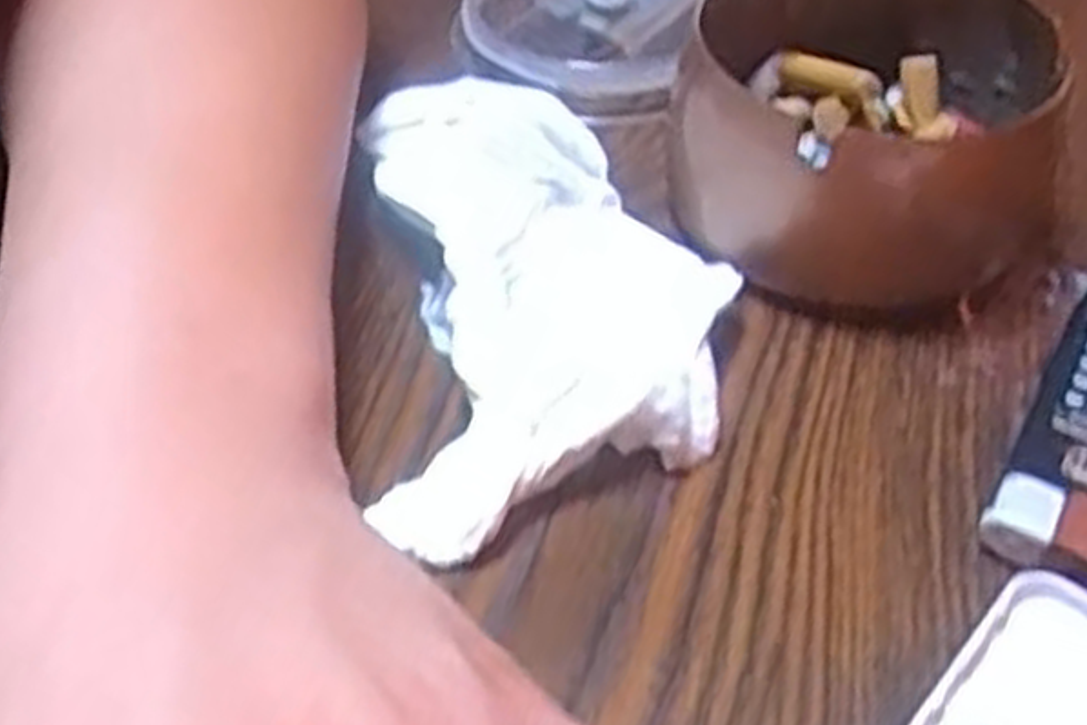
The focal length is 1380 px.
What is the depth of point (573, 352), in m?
0.304
